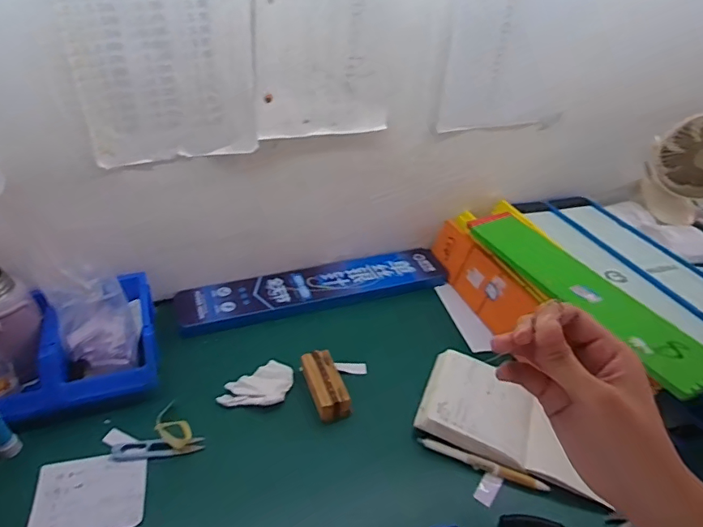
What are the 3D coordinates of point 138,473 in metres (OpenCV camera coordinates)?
(-0.240, 0.237, 0.530)

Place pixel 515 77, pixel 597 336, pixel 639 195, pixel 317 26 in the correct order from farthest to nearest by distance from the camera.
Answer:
pixel 639 195 > pixel 515 77 > pixel 317 26 > pixel 597 336

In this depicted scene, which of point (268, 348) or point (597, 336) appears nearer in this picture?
point (597, 336)

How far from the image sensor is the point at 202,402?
611 millimetres

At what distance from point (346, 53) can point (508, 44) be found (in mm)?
257

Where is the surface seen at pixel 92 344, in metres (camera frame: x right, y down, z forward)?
(-0.348, 0.109, 0.626)

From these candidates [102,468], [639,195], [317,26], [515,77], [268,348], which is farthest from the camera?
[639,195]

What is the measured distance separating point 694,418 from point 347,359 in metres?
0.42

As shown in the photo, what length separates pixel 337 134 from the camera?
0.70m

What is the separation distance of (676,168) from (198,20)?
0.88m

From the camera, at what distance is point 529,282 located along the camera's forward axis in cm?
70.5

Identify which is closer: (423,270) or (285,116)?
(285,116)

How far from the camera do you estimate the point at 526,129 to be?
2.792 ft

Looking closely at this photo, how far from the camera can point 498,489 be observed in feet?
1.81

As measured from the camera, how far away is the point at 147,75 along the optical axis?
1.859ft

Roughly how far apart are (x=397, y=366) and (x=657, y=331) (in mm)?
309

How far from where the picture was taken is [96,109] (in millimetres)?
558

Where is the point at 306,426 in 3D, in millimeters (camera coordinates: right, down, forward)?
(-58, 203, 605)

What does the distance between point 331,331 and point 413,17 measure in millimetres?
452

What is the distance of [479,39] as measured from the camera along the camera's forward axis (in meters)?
0.73

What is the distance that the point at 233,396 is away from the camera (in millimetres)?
617

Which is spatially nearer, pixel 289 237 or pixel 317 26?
pixel 317 26

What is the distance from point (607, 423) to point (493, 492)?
0.30 m
